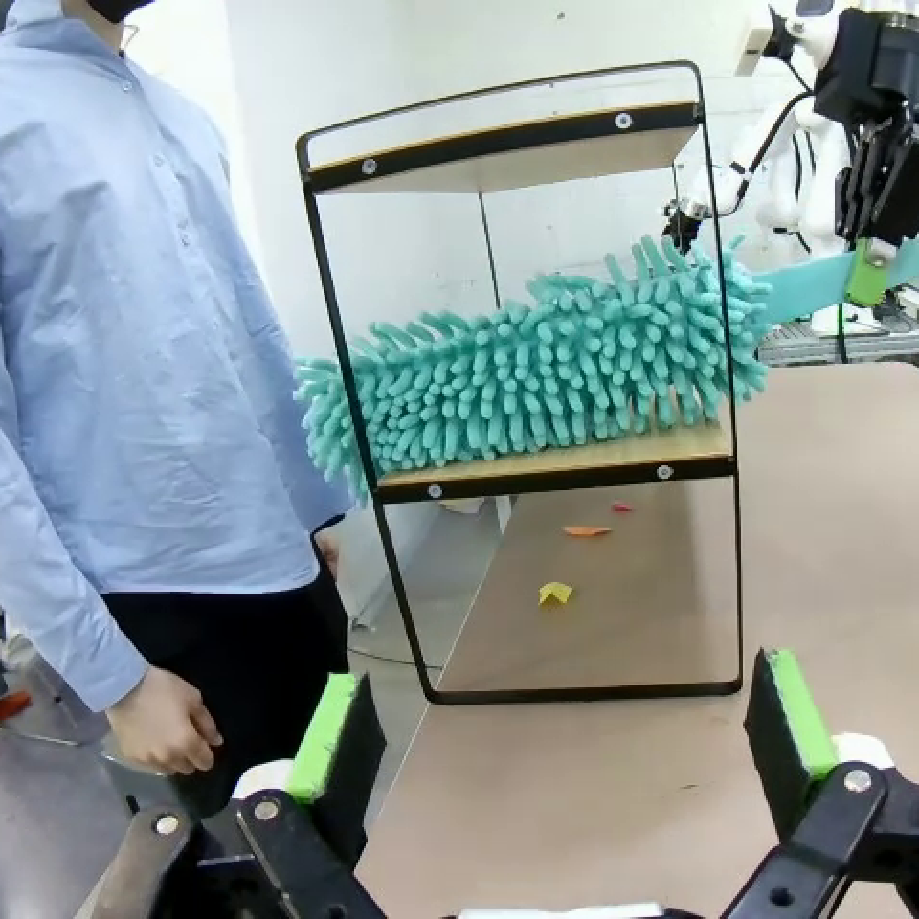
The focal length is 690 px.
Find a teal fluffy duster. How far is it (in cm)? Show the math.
Location: (546, 376)
Edges: (358, 386), (765, 316)
Apparent size = sqrt((765 - 358)^2 + (386 - 316)^2) = 413 px
True size ≈ 22.4 cm
Depth = focal length * true size / apparent size = 690 * 22.4 / 413 = 37.4 cm
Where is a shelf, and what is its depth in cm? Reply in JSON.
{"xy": [527, 460], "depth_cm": 38.3}
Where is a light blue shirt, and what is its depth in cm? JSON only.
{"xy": [69, 345], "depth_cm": 46.6}
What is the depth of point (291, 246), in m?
1.975
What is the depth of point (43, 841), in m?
1.252
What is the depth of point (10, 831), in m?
1.272
